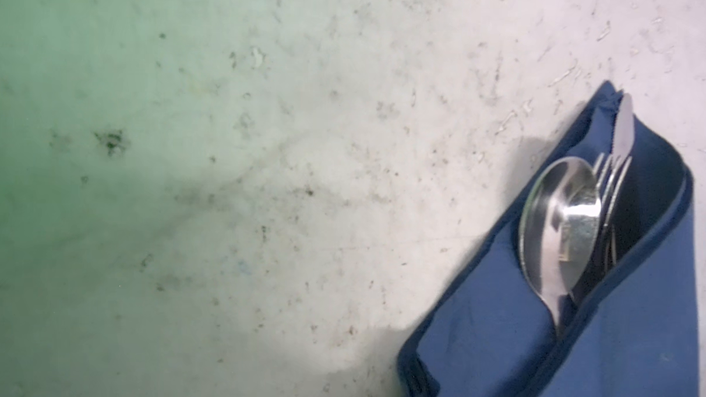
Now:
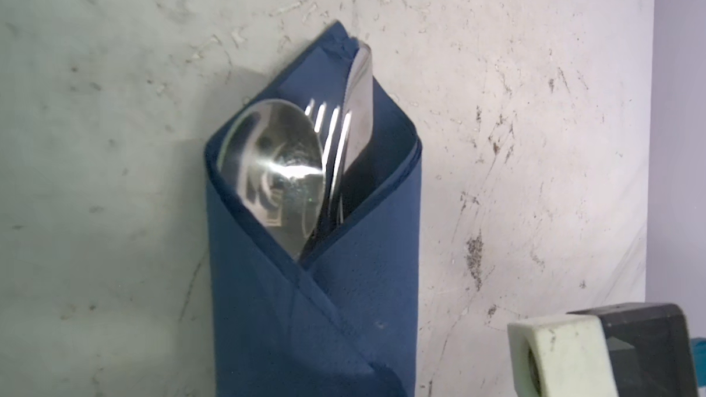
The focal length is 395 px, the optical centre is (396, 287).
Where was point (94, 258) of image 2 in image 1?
[442, 286]
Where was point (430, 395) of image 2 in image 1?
out of view
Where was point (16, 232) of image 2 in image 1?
[403, 267]
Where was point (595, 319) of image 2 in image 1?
moved
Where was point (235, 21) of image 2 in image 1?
[526, 96]
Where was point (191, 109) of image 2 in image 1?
[498, 170]
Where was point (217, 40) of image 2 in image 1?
[514, 113]
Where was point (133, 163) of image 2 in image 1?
[464, 214]
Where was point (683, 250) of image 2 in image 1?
out of view
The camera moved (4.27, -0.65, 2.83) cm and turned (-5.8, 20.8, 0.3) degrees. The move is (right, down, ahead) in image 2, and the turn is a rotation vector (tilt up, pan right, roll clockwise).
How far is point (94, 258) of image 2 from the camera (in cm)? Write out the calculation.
Same point in image 1: (442, 286)
Lens distortion: small
Corrected for the turn = (442, 286) rotated by (5.8, -20.8, -0.3) degrees = (296, 245)
Parallax in x = 296 - 94 = 202 px
Pixels from centre = 296 - 396 = -100 px
Depth = (focal length × move right - pixels from centre × move ahead) / parallax = (395 × 4.27 - (-100) × 2.83) / 202 = (1686.65 - (-283)) / 202 = 1969.65 / 202 = 9.8 cm
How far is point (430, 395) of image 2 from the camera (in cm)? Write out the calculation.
Same point in image 1: out of view, so can't triangulate
Depth by eye ≈ 19.2 cm
